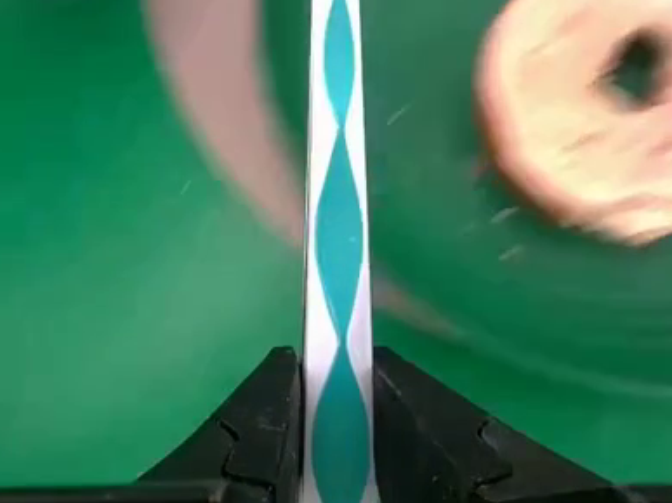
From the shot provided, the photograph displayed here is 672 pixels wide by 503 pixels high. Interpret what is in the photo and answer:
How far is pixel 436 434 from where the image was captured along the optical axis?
0.071m

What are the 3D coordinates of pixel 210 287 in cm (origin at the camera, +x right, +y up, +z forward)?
(-5.2, -1.5, 22.9)

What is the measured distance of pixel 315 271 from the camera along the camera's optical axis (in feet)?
0.332

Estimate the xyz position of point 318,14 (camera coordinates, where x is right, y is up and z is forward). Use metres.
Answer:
(-0.004, 0.051, 0.124)

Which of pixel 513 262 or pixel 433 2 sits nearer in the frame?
pixel 513 262

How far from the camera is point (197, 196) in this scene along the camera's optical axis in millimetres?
237

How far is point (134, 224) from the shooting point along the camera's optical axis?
23.5cm

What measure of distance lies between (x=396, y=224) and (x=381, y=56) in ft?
0.235

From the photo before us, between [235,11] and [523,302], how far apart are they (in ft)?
0.574

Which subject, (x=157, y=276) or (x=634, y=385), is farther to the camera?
(x=157, y=276)

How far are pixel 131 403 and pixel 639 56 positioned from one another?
23.5 centimetres

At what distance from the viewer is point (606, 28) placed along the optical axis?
0.216 m

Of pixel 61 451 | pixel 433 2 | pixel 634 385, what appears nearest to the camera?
pixel 634 385

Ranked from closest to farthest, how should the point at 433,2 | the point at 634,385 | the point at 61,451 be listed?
the point at 634,385
the point at 61,451
the point at 433,2

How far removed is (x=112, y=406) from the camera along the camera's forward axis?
0.220 metres

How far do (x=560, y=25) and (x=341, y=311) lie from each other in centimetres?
17.0

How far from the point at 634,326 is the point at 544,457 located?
0.531 feet

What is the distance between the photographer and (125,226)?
23.5cm

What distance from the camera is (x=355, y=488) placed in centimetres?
8.9

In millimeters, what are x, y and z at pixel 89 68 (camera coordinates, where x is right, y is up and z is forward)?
(-112, 83, 248)

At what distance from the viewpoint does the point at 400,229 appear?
21.5 centimetres

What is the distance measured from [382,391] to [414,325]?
111 millimetres
